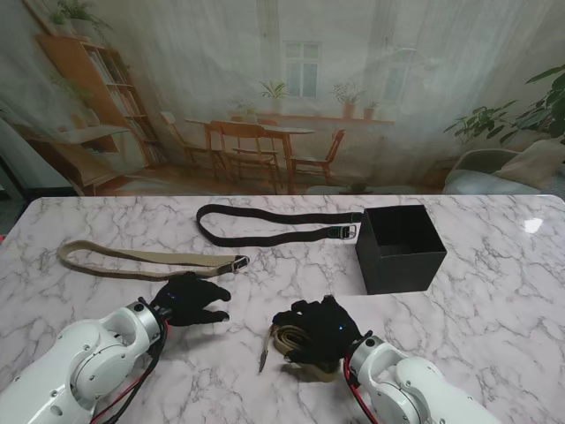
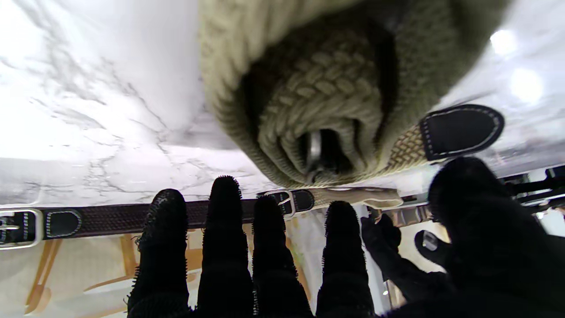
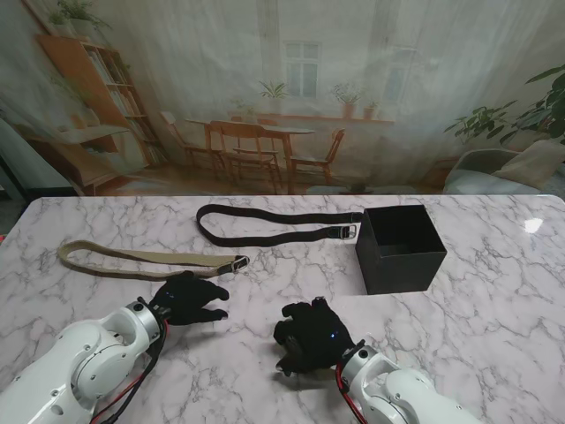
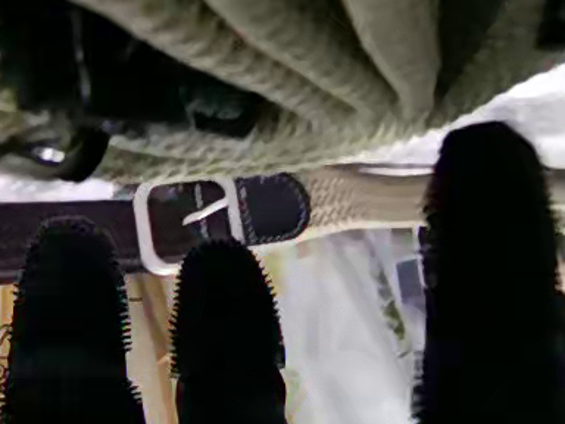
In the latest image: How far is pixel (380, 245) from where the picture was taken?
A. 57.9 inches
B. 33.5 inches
A.
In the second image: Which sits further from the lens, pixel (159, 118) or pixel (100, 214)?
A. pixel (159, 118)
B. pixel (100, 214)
B.
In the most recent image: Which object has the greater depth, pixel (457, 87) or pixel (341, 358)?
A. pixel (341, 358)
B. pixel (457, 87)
A.
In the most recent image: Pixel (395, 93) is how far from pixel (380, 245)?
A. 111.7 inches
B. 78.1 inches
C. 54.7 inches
C.
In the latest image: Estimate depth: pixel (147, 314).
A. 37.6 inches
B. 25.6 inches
A.
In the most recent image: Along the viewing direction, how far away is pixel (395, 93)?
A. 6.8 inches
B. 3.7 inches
B.
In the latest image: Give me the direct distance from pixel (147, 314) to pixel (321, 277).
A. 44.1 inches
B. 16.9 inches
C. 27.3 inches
B.
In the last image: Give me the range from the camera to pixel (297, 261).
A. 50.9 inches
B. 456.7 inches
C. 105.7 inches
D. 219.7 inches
A.
